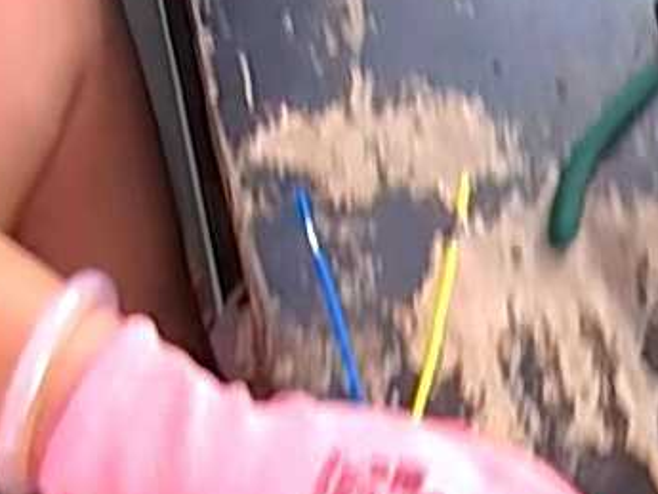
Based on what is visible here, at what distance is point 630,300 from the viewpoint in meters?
0.455

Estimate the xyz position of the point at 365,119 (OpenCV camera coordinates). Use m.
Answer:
(0.015, -0.051, 0.475)

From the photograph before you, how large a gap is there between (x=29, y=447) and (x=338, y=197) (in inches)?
6.55

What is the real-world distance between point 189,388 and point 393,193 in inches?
5.72

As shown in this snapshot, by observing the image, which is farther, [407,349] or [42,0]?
[42,0]

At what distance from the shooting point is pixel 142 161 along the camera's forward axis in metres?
0.548

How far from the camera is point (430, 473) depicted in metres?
0.339

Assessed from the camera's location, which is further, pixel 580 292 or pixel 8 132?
pixel 8 132

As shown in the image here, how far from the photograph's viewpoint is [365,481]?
13.06 inches

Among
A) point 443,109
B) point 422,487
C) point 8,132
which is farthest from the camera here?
point 8,132

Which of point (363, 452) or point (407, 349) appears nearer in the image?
point (363, 452)

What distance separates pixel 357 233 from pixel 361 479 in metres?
0.137

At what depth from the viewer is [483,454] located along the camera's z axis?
35.6 centimetres

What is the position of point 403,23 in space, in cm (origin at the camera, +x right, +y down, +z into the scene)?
(3.2, -9.5, 50.1)

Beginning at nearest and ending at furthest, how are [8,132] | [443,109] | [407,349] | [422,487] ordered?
[422,487] < [407,349] < [443,109] < [8,132]

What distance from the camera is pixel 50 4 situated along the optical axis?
528 millimetres

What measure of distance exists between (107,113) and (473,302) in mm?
203

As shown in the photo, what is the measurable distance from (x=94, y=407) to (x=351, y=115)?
0.610 ft

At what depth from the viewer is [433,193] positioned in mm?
466

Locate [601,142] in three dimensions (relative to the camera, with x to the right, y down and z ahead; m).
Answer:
(0.112, -0.043, 0.482)

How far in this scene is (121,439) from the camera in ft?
1.098

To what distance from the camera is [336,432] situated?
34.7cm
